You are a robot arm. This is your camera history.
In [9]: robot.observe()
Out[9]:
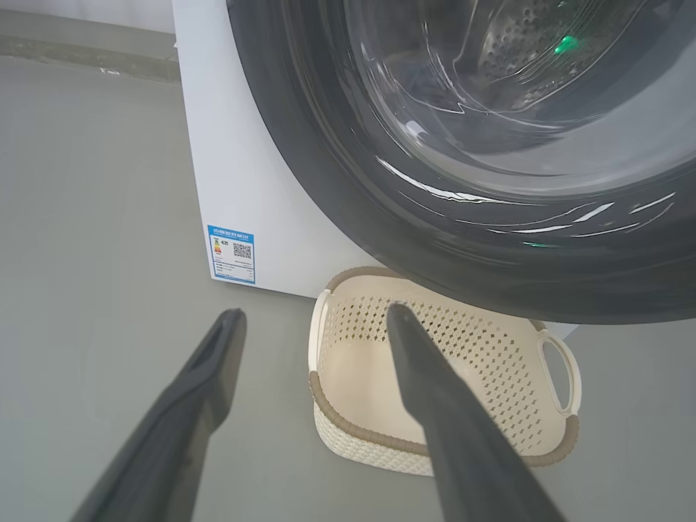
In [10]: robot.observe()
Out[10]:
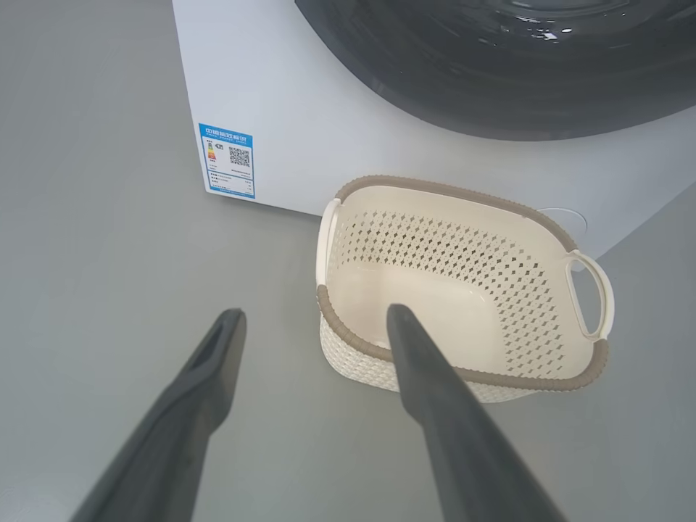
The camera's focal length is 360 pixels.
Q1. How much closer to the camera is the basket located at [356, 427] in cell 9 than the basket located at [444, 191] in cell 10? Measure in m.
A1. 0.092 m

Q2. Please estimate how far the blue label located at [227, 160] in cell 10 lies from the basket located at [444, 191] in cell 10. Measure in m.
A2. 0.266 m

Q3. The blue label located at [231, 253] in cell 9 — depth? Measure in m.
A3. 0.500 m

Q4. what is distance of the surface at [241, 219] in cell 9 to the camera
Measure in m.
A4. 0.449 m

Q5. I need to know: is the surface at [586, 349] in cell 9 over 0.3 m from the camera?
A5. yes

